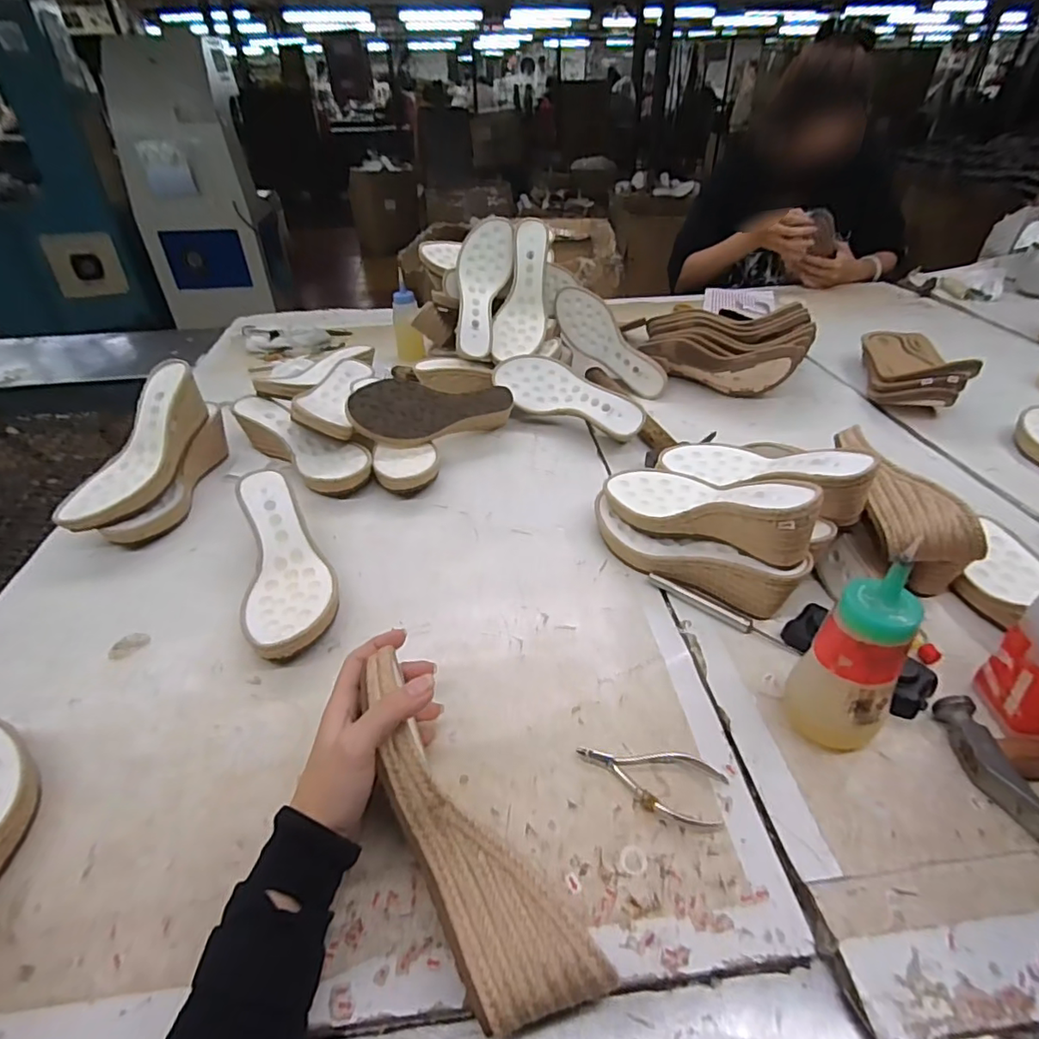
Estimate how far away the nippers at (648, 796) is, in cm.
38.9
